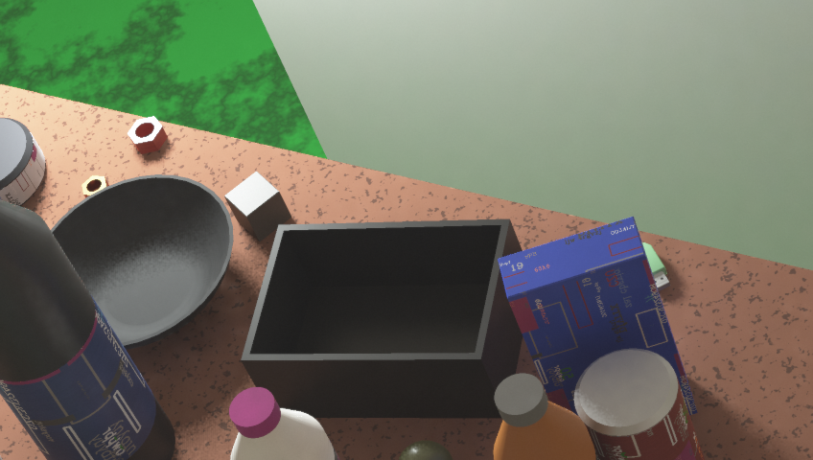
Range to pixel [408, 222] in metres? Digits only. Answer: 1.69
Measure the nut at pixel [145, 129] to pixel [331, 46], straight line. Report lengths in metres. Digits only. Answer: 0.44
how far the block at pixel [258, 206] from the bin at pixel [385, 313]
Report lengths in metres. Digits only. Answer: 0.14
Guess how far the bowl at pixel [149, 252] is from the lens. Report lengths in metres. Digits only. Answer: 1.83
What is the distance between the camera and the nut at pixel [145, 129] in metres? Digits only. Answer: 1.92
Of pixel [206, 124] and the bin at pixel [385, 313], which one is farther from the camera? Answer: pixel [206, 124]
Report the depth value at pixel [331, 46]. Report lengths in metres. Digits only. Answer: 2.32
